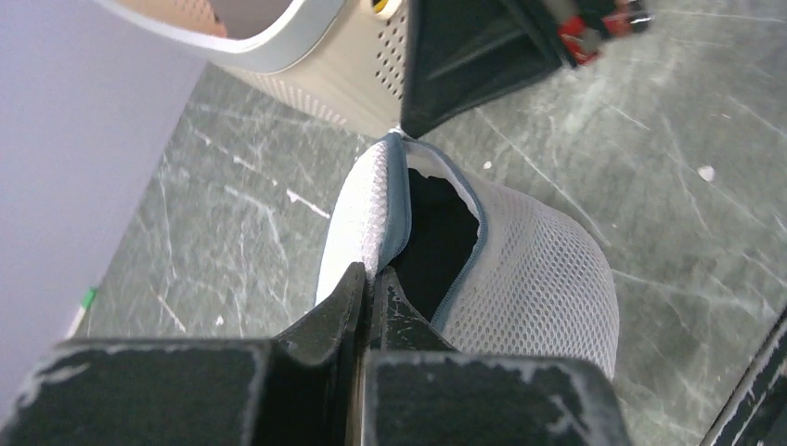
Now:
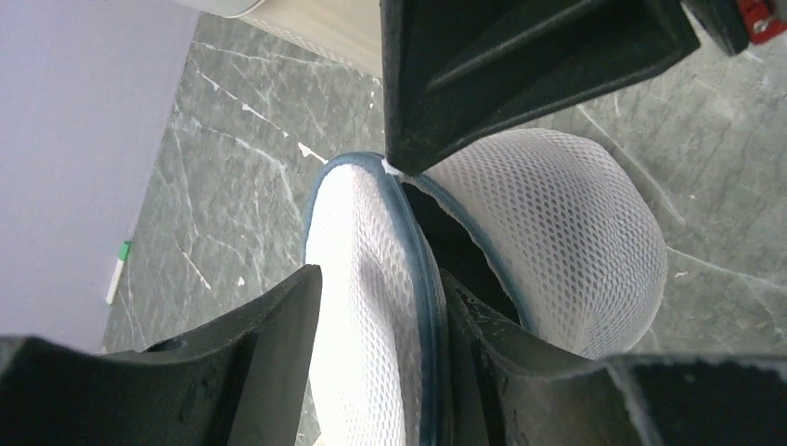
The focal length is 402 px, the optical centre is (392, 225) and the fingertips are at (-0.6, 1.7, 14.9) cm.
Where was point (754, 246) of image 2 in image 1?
[659, 261]
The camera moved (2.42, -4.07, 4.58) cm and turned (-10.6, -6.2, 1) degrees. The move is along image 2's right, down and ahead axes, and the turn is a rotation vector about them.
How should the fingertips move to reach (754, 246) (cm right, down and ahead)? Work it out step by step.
Same point in image 1: (659, 261)
Lens distortion: small
Without the rotation = (659, 261) rotated by (10.6, 6.2, -1) degrees = (727, 181)
Shift in y = 181 − 246 = -65 px
Pixels from centre = 181 − 225 = -44 px
Depth = (focal length × move down − pixels from centre × move ahead) / shift = (402 × (-4.07) − (-44) × 4.58) / (-65) = (-1636.14 − (-201.52)) / (-65) = -1434.62 / (-65) = 22.1 cm
Right of the camera ≈ 20.2 cm
Down from the camera ≈ 1.2 cm
Offset = (right, down, depth) − fingertips = (20.2, 1.2, 22.1) − (-0.6, 1.7, 14.9) = (20.8, -0.5, 7.2) cm
Between the fingers? no
